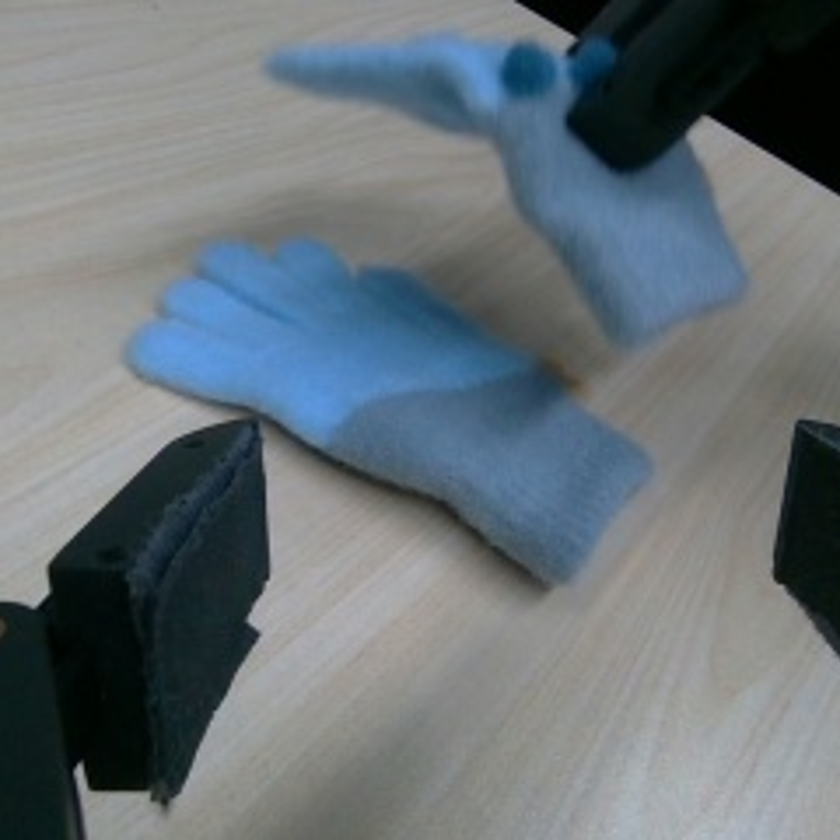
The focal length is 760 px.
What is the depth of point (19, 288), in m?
0.191
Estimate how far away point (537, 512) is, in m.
0.168
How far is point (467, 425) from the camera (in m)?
0.182
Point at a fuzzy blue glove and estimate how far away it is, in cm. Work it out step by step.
Location: (330, 348)
Edges: (183, 280), (623, 502)
Apparent span = sqrt((623 - 183)^2 + (502 - 280)^2) = 493 px
True span: about 12.9 cm
Distance from the camera = focal length * true span / apparent span = 760 * 12.9 / 493 = 19.9 cm
